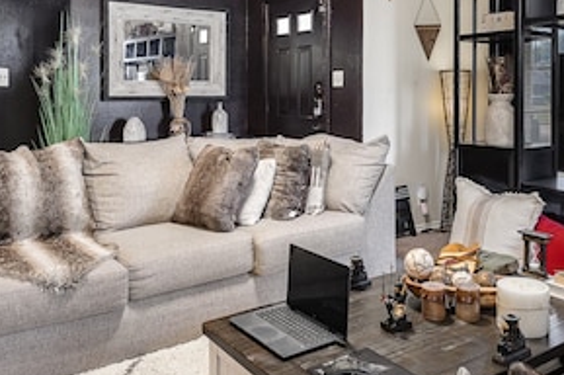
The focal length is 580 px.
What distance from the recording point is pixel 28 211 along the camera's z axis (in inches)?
111

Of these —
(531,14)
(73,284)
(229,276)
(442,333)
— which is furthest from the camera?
(531,14)

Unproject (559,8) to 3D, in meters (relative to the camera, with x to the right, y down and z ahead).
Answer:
(1.73, -1.11, 3.34)

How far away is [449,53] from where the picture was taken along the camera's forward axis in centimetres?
461

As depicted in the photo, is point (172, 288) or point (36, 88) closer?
point (172, 288)

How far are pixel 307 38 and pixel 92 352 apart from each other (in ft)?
10.0

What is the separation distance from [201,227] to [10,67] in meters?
2.02

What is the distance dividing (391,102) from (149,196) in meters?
2.10

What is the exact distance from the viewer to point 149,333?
2.73m

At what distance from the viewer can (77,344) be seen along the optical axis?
2550 millimetres

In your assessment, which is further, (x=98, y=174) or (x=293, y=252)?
(x=98, y=174)

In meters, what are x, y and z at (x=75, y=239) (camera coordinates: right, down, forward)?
(-0.94, 0.22, 2.81)

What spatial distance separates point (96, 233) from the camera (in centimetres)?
306

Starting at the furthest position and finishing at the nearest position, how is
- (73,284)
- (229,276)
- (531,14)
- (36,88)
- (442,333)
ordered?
(36,88) → (531,14) → (229,276) → (73,284) → (442,333)

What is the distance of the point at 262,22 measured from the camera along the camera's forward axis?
5.25 metres

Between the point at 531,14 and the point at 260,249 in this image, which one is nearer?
the point at 260,249

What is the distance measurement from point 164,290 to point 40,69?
2.34m

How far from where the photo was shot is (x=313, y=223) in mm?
3174

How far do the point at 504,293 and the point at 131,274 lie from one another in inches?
61.8

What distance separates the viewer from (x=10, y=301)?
2338 millimetres

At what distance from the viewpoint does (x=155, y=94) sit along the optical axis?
5096mm

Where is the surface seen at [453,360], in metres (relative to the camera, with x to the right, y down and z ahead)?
(0.46, 0.45, 1.60)

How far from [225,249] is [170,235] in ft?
0.99
